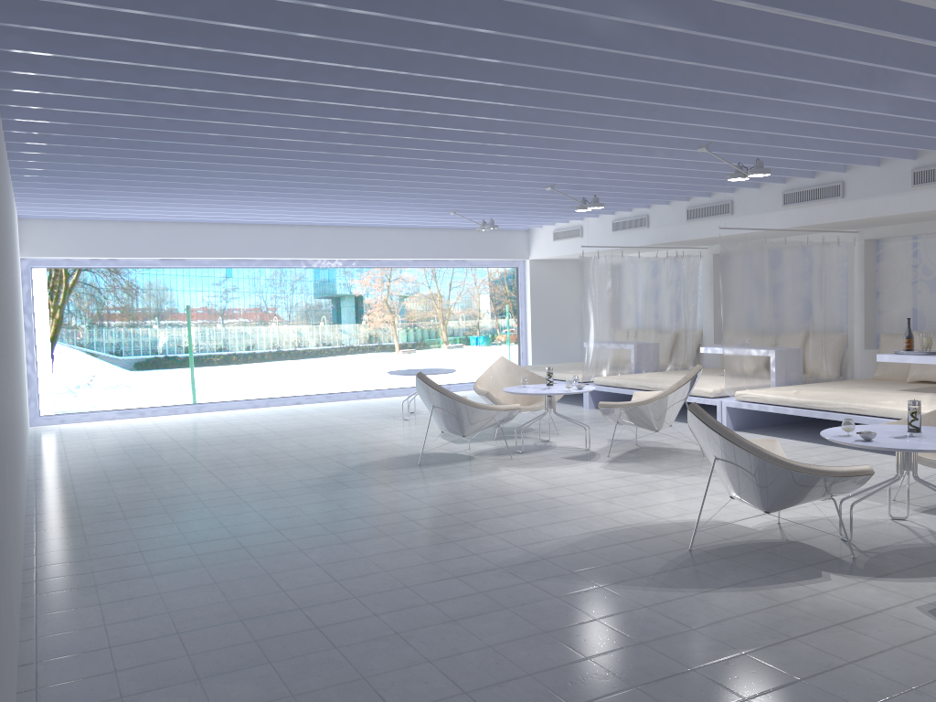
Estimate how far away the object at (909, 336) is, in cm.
725.3
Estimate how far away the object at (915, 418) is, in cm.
424.8
